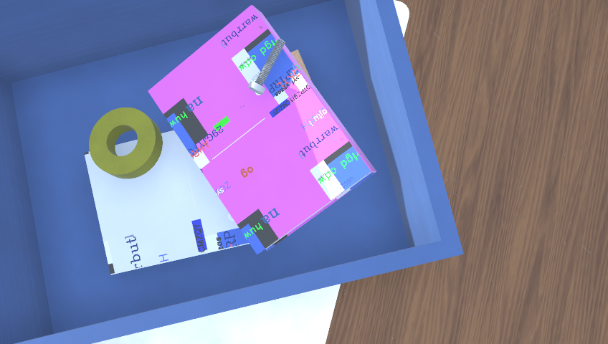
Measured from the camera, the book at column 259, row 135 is 58 cm away.
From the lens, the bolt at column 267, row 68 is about 56 cm away.
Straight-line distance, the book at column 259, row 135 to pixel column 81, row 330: 24 cm.
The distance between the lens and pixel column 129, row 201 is 63 cm.
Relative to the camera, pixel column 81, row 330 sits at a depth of 42 cm.
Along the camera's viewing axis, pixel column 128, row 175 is 61 cm out.
